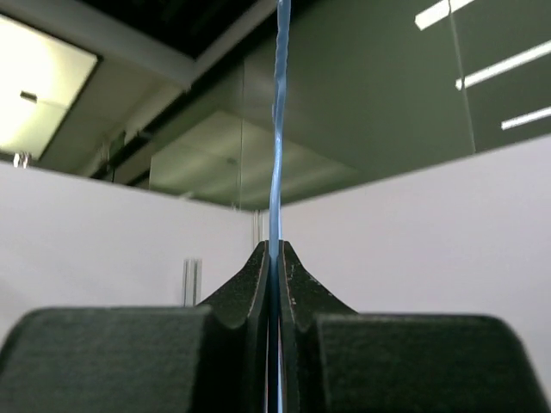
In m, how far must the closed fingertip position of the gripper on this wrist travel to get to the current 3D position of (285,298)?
0.063

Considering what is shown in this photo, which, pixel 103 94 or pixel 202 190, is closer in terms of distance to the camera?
pixel 202 190

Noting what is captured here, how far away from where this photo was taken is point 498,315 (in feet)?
2.286

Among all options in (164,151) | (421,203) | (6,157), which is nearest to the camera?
(421,203)

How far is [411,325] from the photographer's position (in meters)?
0.033

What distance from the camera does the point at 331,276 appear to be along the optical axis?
3.419ft

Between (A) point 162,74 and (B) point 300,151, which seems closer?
(B) point 300,151

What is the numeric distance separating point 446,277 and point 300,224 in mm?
533

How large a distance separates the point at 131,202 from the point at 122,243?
0.447ft

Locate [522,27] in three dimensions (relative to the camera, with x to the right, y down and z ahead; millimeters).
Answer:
(1007, -754, 1367)

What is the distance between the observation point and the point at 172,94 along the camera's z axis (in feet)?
12.106

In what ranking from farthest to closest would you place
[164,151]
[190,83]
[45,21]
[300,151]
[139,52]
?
[164,151] > [190,83] > [139,52] > [45,21] > [300,151]

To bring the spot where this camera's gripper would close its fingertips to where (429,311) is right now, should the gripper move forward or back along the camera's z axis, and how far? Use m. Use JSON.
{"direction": "forward", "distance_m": 0.650}

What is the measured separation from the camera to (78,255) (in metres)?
0.917

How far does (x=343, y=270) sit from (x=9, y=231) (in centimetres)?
90.4

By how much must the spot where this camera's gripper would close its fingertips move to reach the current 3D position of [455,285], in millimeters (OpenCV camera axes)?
(417, 155, 623)

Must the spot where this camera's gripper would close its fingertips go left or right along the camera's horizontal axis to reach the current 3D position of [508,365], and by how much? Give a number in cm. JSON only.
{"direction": "right", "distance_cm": 2.3}

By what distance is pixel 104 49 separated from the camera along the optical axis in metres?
3.014

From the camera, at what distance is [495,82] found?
1.388 m

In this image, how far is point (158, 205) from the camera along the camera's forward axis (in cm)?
111.9

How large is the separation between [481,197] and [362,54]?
5.323 ft

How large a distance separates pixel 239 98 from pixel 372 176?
5.858 ft

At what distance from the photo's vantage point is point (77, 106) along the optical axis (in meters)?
3.796

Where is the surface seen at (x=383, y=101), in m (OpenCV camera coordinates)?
(0.601, -0.617, 1.879)

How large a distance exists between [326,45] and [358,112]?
28.29 inches

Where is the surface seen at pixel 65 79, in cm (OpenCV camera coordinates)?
(-219.8, -136.4, 345.4)

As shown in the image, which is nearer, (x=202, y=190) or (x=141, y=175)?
(x=202, y=190)
